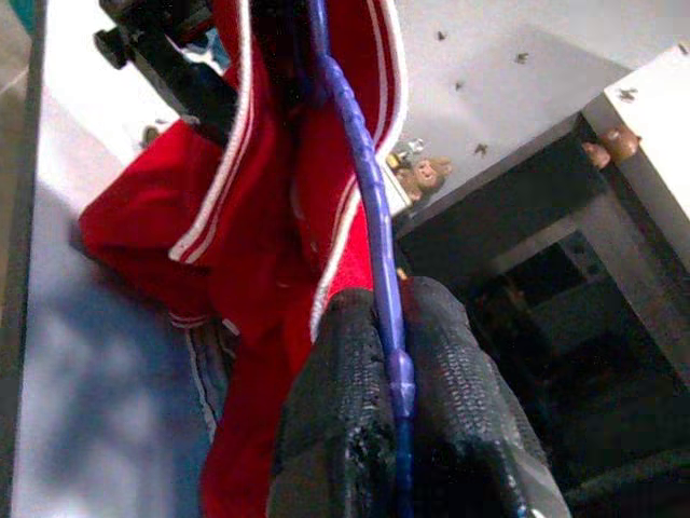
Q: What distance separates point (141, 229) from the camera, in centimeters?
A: Point (141, 229) sits about 23.3 centimeters away.
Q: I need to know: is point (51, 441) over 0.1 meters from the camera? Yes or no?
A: Yes.
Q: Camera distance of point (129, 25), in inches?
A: It's roughly 7.7 inches from the lens.
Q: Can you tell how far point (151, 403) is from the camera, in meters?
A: It's about 0.217 meters away.
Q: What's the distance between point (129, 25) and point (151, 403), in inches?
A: Roughly 7.1 inches.
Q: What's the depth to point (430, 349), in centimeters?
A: It's 6.7 centimeters away.
